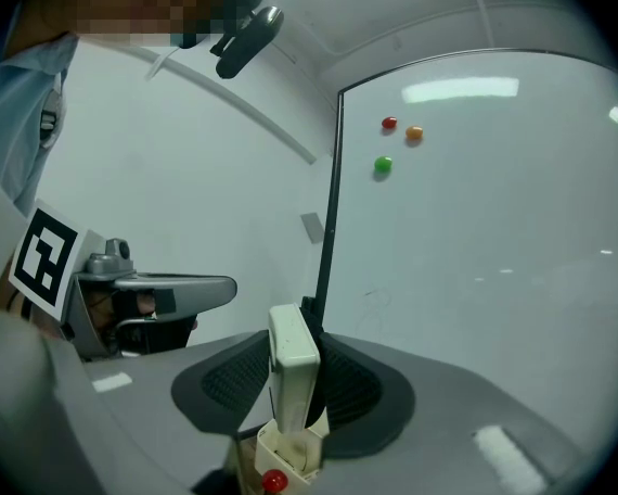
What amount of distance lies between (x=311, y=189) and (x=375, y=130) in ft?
3.10

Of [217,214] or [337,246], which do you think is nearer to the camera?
[337,246]

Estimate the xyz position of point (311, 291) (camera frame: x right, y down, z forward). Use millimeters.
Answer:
(19, 296, 1078)

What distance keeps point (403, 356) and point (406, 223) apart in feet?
0.60

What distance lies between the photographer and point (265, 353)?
0.312 ft

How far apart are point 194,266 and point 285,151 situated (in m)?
0.96

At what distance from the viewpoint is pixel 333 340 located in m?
0.09

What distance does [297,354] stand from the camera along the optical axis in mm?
86

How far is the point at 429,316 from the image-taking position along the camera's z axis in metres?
0.16

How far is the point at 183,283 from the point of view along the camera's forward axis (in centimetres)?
10.4

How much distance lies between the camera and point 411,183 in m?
0.21

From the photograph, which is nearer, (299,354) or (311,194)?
(299,354)

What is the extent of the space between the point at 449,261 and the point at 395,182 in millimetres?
134

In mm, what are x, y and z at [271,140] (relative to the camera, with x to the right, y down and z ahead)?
(-248, -733, 996)

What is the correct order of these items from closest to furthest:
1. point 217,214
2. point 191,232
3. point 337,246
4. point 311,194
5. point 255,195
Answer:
point 337,246 → point 191,232 → point 217,214 → point 255,195 → point 311,194

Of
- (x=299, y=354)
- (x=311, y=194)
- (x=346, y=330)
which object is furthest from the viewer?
(x=311, y=194)

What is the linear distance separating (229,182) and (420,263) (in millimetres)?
893

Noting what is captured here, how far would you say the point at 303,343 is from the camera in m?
0.09

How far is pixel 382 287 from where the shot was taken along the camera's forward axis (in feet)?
0.66

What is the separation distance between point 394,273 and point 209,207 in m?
0.81

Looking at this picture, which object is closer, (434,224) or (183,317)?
(183,317)

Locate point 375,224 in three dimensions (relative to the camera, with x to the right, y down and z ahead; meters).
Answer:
(0.097, -0.034, 0.230)

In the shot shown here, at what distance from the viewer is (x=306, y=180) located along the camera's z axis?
3.982 feet
